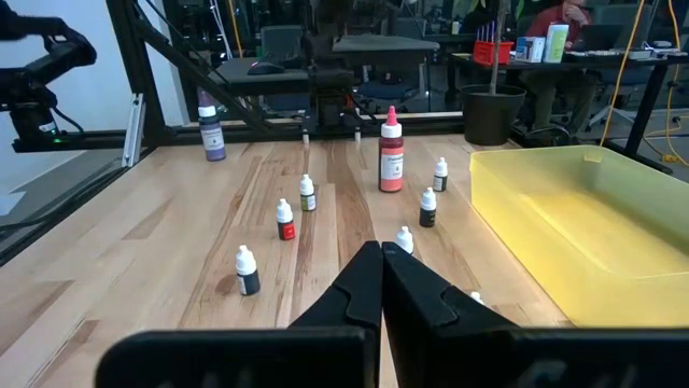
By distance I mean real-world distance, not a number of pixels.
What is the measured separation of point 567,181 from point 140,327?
535mm

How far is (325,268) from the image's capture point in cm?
35.8

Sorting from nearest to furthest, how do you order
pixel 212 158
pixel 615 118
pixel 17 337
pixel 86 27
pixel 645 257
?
1. pixel 17 337
2. pixel 645 257
3. pixel 212 158
4. pixel 86 27
5. pixel 615 118

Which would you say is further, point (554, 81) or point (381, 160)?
point (554, 81)

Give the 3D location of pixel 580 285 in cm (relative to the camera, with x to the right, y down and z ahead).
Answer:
(18.1, 6.9, 26.8)

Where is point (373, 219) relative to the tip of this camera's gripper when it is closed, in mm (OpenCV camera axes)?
(23, 11, 330)

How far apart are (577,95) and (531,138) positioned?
2367mm

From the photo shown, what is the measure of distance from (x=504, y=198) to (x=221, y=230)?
0.33 m

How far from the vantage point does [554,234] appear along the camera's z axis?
28.9 centimetres

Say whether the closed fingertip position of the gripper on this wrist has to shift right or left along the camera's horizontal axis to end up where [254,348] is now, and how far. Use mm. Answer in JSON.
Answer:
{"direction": "left", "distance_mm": 20}

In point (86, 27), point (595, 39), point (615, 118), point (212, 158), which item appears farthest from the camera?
point (615, 118)

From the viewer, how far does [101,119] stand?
200.2 cm

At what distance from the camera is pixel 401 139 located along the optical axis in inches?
18.80

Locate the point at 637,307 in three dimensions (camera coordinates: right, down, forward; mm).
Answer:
(218, 84, 259)

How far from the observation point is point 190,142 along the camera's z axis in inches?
29.13

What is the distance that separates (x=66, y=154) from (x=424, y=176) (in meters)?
0.71

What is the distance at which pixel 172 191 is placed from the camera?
53.6 cm

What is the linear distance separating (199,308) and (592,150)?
1.685 ft

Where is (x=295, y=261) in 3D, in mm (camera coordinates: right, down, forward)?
(-54, 70, 371)

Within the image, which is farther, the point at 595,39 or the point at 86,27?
the point at 595,39

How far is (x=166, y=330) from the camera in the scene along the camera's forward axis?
29.0 cm

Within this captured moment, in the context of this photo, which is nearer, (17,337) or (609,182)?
(17,337)

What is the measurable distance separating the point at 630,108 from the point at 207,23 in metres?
3.69

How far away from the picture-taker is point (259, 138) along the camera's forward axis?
0.74 metres

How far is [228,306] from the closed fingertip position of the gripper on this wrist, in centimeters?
24.9

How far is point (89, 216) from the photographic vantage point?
1.555 feet

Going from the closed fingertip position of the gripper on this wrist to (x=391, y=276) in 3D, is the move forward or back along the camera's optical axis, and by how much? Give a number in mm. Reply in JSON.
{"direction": "back", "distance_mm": 26}
